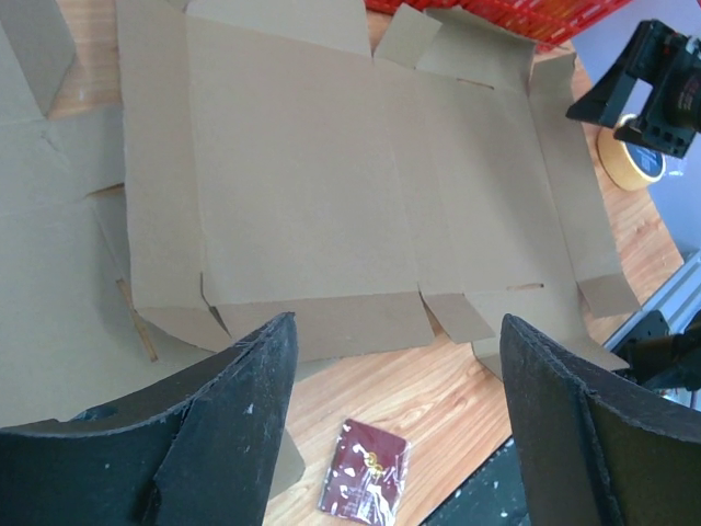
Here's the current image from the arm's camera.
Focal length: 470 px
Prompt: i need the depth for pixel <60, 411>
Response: 30.1 cm or so.

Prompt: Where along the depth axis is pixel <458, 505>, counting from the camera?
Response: 39.7 cm or so.

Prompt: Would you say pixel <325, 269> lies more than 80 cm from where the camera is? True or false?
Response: False.

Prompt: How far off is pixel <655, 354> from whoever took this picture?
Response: Roughly 50.4 cm from the viewpoint.

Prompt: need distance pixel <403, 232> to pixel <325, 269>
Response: About 9.2 cm.

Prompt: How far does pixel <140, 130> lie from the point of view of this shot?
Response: Maybe 34.9 cm.

